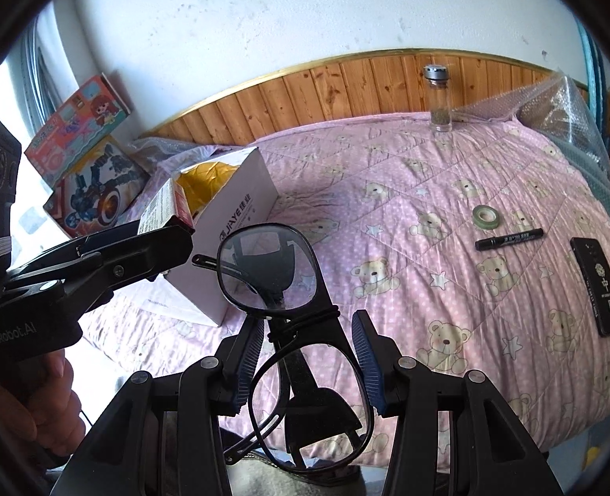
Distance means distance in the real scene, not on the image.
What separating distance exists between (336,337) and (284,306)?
28 mm

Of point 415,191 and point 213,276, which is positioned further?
point 415,191

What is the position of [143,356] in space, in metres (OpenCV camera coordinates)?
(-0.274, 0.182, 0.314)

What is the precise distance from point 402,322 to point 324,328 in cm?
18.0

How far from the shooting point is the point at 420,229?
0.329 m

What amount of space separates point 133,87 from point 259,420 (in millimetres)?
1237

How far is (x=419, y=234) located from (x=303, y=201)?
23.2 centimetres

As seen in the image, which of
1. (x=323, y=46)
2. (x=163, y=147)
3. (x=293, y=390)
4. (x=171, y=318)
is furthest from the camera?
(x=163, y=147)

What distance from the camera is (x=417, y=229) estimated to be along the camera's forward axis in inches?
13.05

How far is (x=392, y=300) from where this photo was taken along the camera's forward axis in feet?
0.887

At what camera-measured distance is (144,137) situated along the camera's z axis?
0.889m

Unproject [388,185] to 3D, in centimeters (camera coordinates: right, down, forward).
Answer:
(15.6, -11.7, 42.5)

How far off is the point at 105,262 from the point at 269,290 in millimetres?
79

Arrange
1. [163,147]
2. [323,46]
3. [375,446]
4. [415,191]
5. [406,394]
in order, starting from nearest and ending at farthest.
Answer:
1. [406,394]
2. [375,446]
3. [415,191]
4. [323,46]
5. [163,147]

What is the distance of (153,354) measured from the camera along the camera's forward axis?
1.027 ft

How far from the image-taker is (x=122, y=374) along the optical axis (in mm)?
296

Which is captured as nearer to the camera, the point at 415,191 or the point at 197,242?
the point at 197,242

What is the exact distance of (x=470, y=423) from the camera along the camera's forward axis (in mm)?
43

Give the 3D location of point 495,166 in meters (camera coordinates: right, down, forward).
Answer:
(0.401, -0.175, 0.377)

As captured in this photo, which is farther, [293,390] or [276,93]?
[276,93]

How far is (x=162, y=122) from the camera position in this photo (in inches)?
32.73

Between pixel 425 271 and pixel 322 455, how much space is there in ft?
0.814

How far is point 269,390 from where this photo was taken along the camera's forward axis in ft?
0.776
